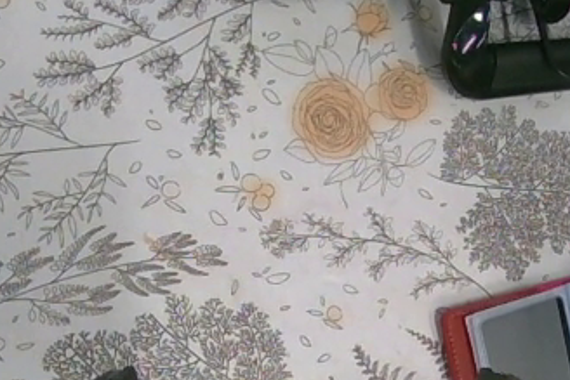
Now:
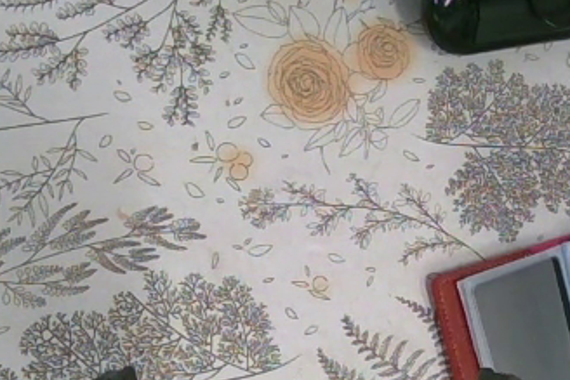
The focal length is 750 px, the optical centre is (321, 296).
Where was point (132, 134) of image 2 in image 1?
[161, 161]
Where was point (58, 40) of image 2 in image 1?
[95, 69]
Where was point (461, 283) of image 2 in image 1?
[469, 318]
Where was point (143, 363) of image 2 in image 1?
out of view
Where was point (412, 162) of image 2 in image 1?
[426, 200]
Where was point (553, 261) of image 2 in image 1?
[557, 300]
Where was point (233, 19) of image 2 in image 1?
[262, 57]
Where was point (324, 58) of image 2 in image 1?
[346, 96]
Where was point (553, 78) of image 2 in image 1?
[562, 126]
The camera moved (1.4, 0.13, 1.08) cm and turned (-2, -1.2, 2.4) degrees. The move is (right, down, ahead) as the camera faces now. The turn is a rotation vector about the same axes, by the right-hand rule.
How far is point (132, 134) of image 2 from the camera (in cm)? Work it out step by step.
Same point in image 1: (161, 161)
Lens distortion: small
Corrected for the turn = (161, 161) rotated by (2, 1.2, -2.4) degrees = (170, 141)
Shift in x = 170 - 132 = 38 px
Pixels from centre = 170 - 321 = -151 px
Depth = (focal length * move right - pixels from centre * move ahead) / shift = (750 * 1.4 - (-151) * 1.08) / 38 = (1050 - (-163.08)) / 38 = 1213.08 / 38 = 31.9 cm
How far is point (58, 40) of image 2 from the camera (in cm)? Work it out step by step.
Same point in image 1: (95, 69)
Lens distortion: small
Corrected for the turn = (95, 69) rotated by (2, 1.2, -2.4) degrees = (100, 51)
Shift in x = 100 - 58 = 42 px
Pixels from centre = 100 - 321 = -221 px
Depth = (focal length * move right - pixels from centre * move ahead) / shift = (750 * 1.4 - (-221) * 1.08) / 42 = (1050 - (-238.68)) / 42 = 1288.68 / 42 = 30.7 cm
